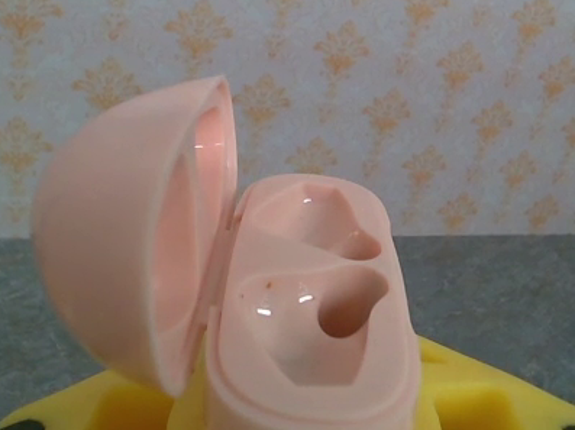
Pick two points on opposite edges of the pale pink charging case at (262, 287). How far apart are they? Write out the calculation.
Real size ≈ 3.8 cm
Edges: (152, 385), (371, 193)
Apparent size = √((371 - 152)² + (385 - 193)²) = 291 px
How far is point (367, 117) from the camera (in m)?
0.607
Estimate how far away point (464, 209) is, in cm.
72.0
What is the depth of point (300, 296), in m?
0.066
